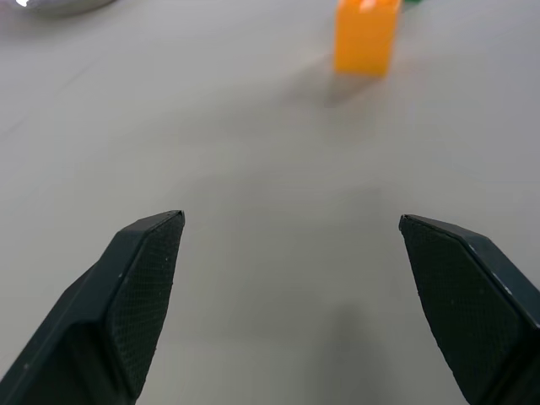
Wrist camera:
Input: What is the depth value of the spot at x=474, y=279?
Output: 0.067 metres.
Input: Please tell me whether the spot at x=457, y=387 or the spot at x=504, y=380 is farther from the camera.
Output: The spot at x=457, y=387.
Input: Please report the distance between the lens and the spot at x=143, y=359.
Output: 0.070 metres.
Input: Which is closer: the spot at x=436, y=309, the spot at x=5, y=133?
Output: The spot at x=436, y=309.
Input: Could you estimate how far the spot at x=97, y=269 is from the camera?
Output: 0.064 metres.
